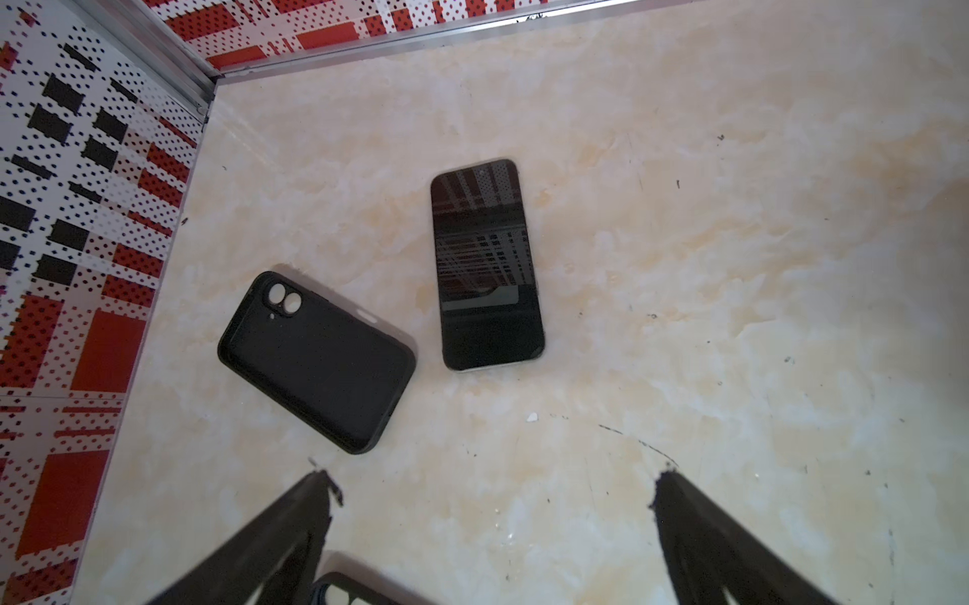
The side of the image the empty case @ (314, 361) must move toward to reach the phone @ (488, 268) is the right.
Toward the empty case @ (314, 361), the phone @ (488, 268) must move in the image in this vertical direction: down.
